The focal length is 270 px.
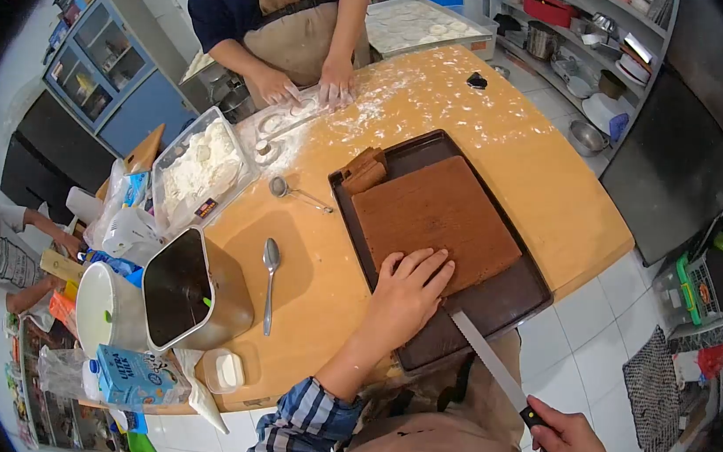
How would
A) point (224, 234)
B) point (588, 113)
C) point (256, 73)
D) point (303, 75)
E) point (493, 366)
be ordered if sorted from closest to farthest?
point (493, 366), point (224, 234), point (256, 73), point (303, 75), point (588, 113)

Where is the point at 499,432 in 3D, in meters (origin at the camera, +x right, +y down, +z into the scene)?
(0.240, 0.363, 0.326)

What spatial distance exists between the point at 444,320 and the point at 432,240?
0.381 feet

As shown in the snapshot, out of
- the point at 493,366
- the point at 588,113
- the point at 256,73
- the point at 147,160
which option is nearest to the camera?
the point at 493,366

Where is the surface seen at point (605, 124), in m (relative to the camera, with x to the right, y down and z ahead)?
(1.409, -0.632, 1.007)

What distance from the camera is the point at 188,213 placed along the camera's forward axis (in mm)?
523

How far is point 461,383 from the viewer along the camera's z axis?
456 mm

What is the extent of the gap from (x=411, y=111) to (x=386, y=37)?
1.501ft

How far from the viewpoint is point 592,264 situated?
32.2cm

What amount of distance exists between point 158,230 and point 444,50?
0.904 metres

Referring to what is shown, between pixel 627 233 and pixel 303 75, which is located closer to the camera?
pixel 627 233

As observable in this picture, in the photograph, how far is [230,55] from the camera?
55.6cm

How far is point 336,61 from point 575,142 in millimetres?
1345

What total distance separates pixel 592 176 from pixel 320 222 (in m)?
0.536

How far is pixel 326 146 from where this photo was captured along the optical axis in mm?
560

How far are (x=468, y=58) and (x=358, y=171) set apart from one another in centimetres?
51.9

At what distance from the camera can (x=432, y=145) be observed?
496 millimetres

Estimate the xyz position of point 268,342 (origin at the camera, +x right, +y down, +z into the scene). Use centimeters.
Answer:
(-15.9, 19.4, 40.6)

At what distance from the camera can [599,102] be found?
1068 millimetres

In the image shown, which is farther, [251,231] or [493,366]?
[251,231]

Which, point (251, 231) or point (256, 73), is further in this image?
point (256, 73)

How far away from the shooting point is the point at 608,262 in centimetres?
31.7

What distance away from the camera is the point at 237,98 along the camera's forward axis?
156.0 cm
